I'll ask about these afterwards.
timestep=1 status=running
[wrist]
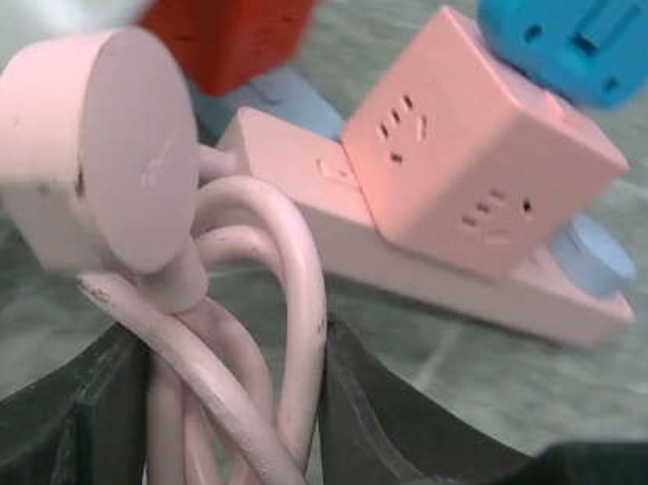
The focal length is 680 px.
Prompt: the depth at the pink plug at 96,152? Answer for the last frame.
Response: 3.5 inches

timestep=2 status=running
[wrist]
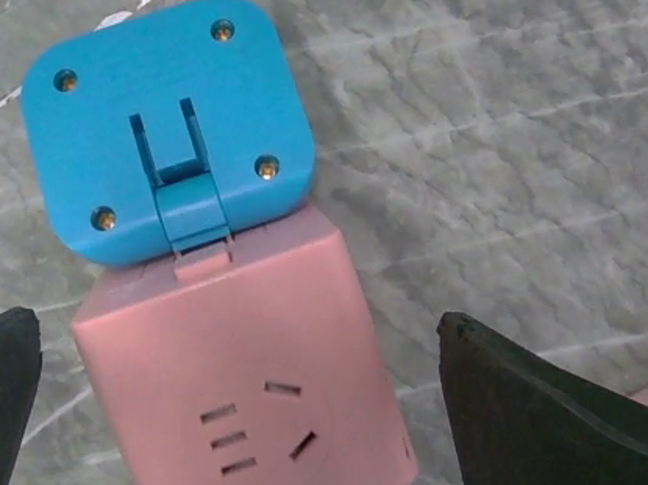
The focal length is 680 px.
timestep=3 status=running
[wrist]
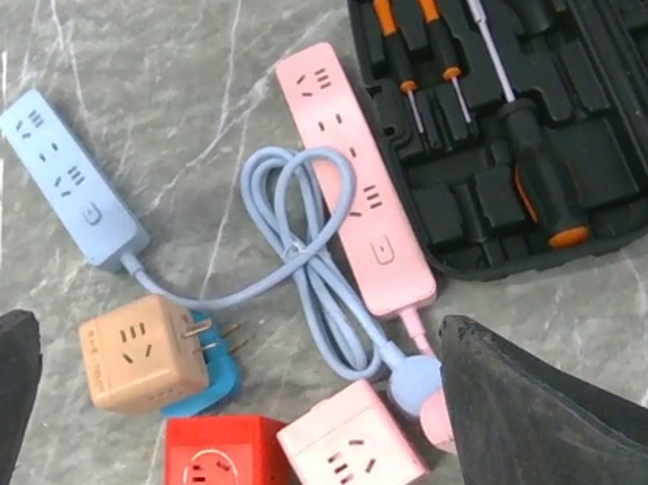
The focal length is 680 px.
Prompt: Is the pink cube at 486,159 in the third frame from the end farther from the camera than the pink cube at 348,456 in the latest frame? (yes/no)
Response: no

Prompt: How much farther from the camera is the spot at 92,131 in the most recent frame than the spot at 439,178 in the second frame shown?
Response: 13.5 inches

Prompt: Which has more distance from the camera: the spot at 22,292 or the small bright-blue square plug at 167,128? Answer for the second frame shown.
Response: the spot at 22,292

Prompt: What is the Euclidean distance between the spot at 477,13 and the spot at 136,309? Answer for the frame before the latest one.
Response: 4.9 inches

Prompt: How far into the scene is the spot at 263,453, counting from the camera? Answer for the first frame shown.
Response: 4.6 inches

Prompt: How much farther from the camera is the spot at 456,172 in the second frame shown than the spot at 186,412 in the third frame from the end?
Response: 2.5 inches

